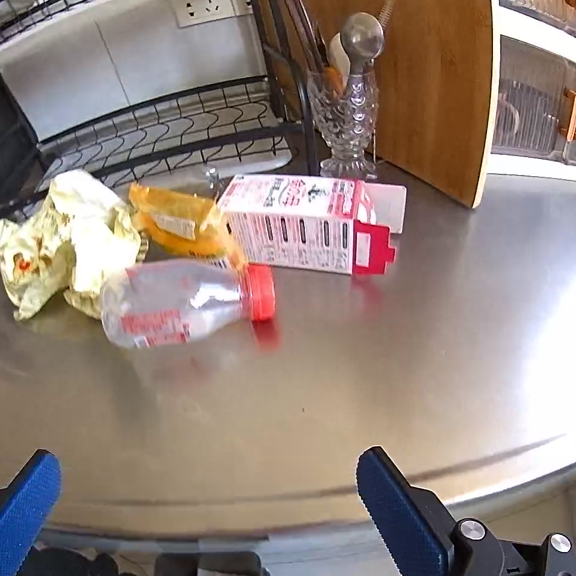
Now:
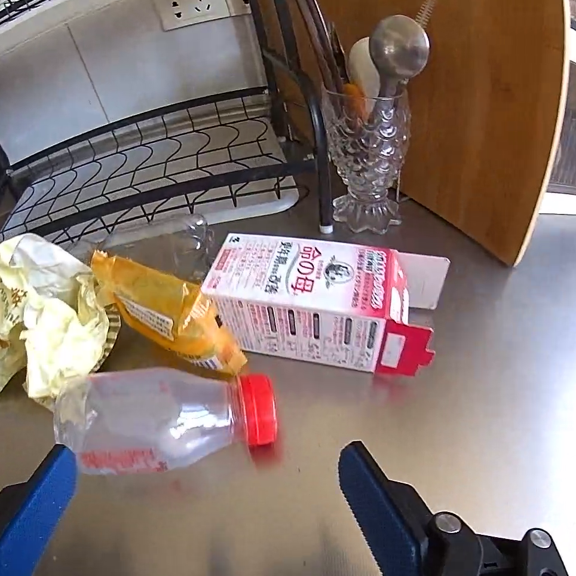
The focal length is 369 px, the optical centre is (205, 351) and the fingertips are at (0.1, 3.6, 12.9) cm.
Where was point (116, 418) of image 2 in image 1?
[150, 295]
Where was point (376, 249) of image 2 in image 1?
[348, 180]
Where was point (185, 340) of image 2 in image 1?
[204, 238]
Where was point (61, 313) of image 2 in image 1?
[103, 230]
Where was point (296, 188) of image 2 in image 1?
[288, 149]
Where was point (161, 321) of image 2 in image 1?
[186, 226]
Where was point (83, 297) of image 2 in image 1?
[120, 221]
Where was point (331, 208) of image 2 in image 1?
[318, 166]
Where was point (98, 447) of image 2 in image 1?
[135, 311]
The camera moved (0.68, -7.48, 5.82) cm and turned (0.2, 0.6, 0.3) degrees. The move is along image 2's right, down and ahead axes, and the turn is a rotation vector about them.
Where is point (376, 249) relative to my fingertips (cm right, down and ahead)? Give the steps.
Match in image 1: (348, 180)
Lens distortion: too large to triangulate
Depth ≈ 20.2 cm
Right of the camera ≈ 10.5 cm
Down from the camera ≈ -6.2 cm
Offset = (right, down, depth) - fingertips = (10.5, -6.2, 20.2) - (0.1, 3.6, 12.9) = (10.4, -9.8, 7.3) cm
Between the fingers? no
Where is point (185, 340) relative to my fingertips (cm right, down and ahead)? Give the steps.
Match in image 1: (204, 238)
Lens distortion: small
Without the rotation = (204, 238) rotated by (-0.2, -0.6, -0.3) degrees = (200, 239)
Disparity in y = 239 - 340 = -101 px
Pixels from centre = 239 - 351 = -112 px
Depth = (focal length * move down - pixels from centre * move ahead) / disparity = (369 * (-7.48) - (-112) * 5.82) / (-101) = (-2760.12 - (-651.84)) / (-101) = -2108.28 / (-101) = 20.9 cm
Right of the camera = (x - centre x) * depth / focal length = (185 - 205) * 20.9 / 369 = -1.1 cm
Down from the camera = (y - centre y) * depth / focal length = (340 - 351) * 20.9 / 369 = -0.6 cm
Offset = (right, down, depth) - fingertips = (-1.1, -0.6, 20.9) - (0.1, 3.6, 12.9) = (-1.2, -4.2, 8.0) cm
Between the fingers? no
